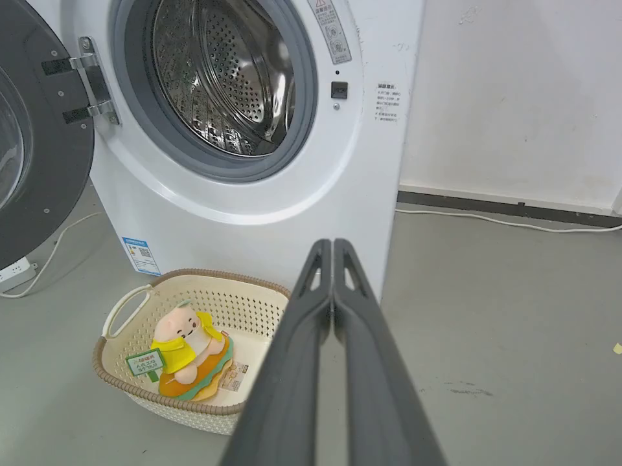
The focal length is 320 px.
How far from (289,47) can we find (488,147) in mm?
728

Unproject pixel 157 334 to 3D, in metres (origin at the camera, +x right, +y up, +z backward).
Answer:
(-0.253, -0.167, -0.530)

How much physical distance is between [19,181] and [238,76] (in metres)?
0.53

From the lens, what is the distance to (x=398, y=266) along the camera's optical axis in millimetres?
845

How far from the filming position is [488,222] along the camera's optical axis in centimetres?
98.1

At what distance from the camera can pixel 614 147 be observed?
31.44 inches

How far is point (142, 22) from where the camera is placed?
0.49 meters

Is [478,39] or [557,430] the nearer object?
[557,430]

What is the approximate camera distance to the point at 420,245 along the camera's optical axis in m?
0.91

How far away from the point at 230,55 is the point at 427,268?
734mm

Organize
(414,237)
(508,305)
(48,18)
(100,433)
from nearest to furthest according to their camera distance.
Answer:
(48,18), (100,433), (508,305), (414,237)

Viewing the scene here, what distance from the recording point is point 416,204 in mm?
1064

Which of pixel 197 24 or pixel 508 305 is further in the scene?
pixel 508 305

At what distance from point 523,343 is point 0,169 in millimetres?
977

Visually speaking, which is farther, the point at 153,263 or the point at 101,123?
the point at 153,263

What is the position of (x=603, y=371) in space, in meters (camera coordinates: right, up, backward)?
(0.572, -0.273, -0.579)

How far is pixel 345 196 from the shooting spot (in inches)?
19.84

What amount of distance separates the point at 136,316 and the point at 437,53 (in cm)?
91.7

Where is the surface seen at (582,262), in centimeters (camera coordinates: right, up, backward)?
(74.1, -8.1, -82.1)

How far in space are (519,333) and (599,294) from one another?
0.27 meters

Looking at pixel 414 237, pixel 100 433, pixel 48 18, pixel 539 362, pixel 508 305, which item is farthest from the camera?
pixel 414 237

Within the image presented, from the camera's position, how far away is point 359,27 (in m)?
0.36

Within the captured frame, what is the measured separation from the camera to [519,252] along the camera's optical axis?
86.4 centimetres
